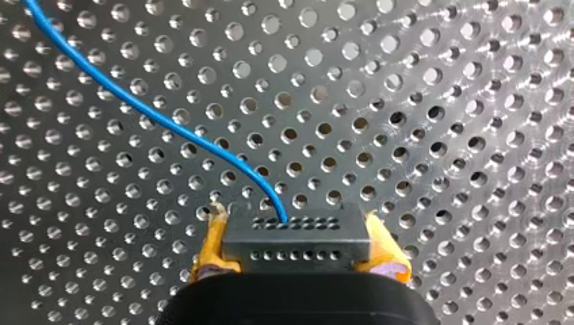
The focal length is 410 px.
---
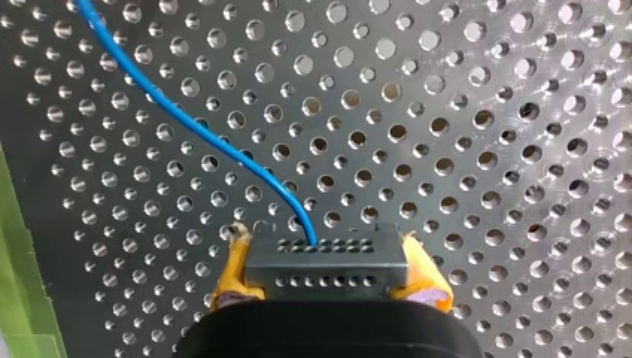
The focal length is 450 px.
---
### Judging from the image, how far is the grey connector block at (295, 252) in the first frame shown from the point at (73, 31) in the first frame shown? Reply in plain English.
Straight-line distance, the grey connector block at (295, 252) in the first frame shown to the point at (73, 31) in the first frame shown: 192 mm.

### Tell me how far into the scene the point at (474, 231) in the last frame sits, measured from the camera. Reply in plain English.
The depth of the point at (474, 231) in the last frame is 229 mm.

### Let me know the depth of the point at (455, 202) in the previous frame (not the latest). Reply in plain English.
The point at (455, 202) in the previous frame (not the latest) is at a depth of 234 mm.

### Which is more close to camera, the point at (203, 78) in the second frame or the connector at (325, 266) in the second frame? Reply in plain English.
Looking at the point at (203, 78) in the second frame and the connector at (325, 266) in the second frame, what sits nearer the lens is the connector at (325, 266) in the second frame.

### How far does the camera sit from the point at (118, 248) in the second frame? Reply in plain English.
Looking through the camera, the point at (118, 248) in the second frame is about 263 mm away.

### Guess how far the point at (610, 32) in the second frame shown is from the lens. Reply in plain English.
The camera depth at the point at (610, 32) in the second frame shown is 196 mm.

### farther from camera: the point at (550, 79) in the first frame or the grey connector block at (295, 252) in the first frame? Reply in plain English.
From the camera's viewpoint, the farther of the point at (550, 79) in the first frame and the grey connector block at (295, 252) in the first frame is the point at (550, 79) in the first frame.

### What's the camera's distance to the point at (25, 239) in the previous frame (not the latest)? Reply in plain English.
From the lens, the point at (25, 239) in the previous frame (not the latest) is about 267 mm away.

